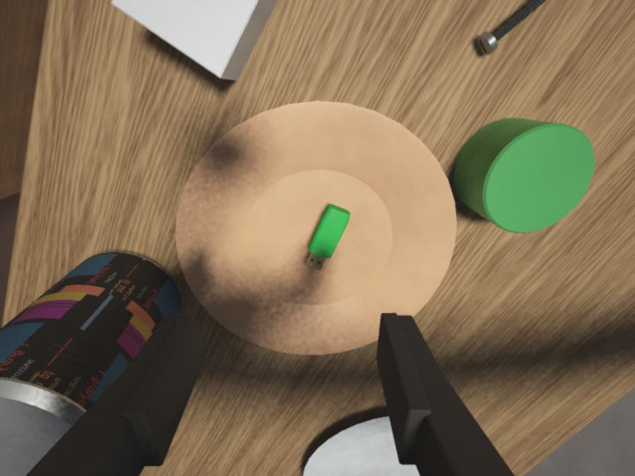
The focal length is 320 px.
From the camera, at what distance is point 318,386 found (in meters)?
0.284

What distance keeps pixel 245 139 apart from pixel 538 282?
0.801 feet

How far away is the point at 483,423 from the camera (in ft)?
1.059

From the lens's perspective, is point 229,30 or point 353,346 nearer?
point 229,30

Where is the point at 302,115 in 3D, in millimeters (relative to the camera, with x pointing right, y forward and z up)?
(-8, 172, 67)

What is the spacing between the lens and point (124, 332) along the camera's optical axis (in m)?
0.165

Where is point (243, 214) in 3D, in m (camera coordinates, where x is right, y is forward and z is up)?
(-0.048, 0.204, 0.015)

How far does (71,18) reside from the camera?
0.159 meters

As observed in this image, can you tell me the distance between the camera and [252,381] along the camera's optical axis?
0.276 meters

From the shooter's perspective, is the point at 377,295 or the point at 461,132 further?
the point at 377,295

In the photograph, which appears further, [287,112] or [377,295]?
[377,295]

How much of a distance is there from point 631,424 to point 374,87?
0.558 metres

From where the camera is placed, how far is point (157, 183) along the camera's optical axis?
0.197 metres

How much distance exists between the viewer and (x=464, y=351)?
27.7cm

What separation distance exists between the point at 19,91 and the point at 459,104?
78.2 cm

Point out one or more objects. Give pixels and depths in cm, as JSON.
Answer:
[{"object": "can", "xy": [74, 349], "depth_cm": 14.1}, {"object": "plate", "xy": [280, 210], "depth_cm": 20.5}, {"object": "bolt", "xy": [505, 27], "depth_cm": 16.6}, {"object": "cylinder", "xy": [524, 173], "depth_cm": 17.0}, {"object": "plug", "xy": [326, 235], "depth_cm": 20.4}]

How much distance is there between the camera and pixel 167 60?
16.9cm

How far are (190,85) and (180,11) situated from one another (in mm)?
54
